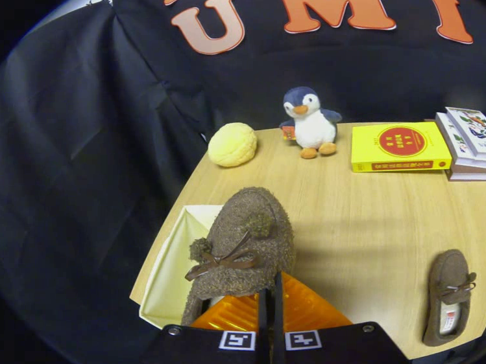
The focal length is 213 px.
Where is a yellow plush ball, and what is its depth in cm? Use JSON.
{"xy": [232, 144], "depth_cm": 63.6}
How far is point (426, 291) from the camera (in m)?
0.278
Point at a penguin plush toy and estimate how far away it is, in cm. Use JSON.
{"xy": [310, 121], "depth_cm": 56.9}
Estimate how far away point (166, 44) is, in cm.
66.8
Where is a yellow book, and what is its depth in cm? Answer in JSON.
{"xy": [399, 146], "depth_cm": 47.6}
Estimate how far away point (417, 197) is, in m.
0.423
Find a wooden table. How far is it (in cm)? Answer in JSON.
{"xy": [387, 224], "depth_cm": 41.0}
